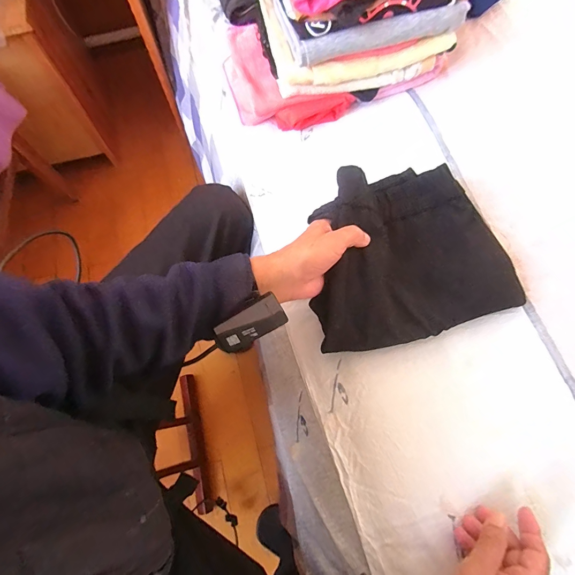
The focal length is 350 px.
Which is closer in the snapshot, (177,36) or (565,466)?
(565,466)

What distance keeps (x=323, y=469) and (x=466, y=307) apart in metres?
0.27

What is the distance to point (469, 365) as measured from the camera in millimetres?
425

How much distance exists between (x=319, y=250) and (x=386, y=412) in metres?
0.21

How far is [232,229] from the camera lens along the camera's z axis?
521 mm

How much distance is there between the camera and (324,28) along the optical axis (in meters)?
0.47

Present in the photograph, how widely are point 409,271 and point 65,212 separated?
3.573ft

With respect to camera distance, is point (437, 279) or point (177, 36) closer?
point (437, 279)

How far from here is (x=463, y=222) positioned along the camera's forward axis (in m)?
0.46

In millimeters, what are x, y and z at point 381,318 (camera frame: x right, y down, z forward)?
(112, 37, 420)

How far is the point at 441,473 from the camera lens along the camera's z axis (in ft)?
1.30

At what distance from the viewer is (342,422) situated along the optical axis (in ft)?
1.40

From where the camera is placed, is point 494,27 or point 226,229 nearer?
point 226,229

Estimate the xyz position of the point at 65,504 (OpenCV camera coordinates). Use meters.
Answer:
(-0.125, 0.122, 0.199)

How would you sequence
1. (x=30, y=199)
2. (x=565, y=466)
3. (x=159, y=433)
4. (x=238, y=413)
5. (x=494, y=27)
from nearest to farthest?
(x=565, y=466) → (x=494, y=27) → (x=159, y=433) → (x=238, y=413) → (x=30, y=199)

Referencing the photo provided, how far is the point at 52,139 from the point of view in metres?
1.00

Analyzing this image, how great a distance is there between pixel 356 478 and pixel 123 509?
26.3 cm

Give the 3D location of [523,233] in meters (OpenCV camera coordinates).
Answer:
(0.335, -0.076, 0.500)

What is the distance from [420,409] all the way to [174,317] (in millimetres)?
299

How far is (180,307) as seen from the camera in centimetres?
34.3

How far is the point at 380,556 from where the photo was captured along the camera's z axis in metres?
0.38

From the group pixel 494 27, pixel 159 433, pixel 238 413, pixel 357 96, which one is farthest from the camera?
pixel 238 413

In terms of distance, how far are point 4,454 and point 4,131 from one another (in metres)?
0.85
